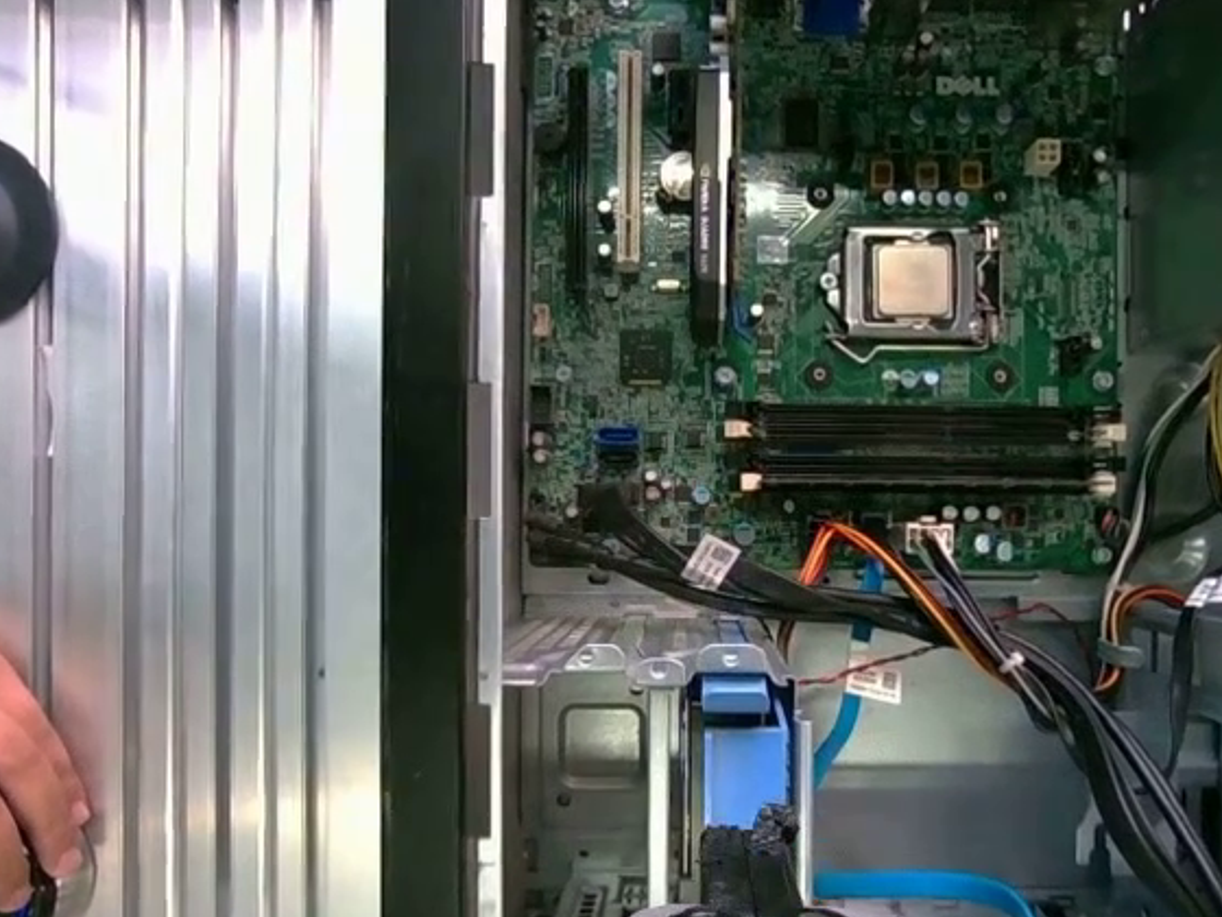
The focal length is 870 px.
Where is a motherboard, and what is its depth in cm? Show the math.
Pixel: (825, 287)
Endpoints: (531, 282), (1118, 282)
Apparent size = 1118 - 531 = 587 px
Physical size ~ 24.3 cm
Distance from the camera = focal length * physical size / apparent size = 870 * 24.3 / 587 = 36.0 cm
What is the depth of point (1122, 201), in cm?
36.5
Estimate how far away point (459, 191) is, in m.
0.199
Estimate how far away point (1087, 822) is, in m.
0.315
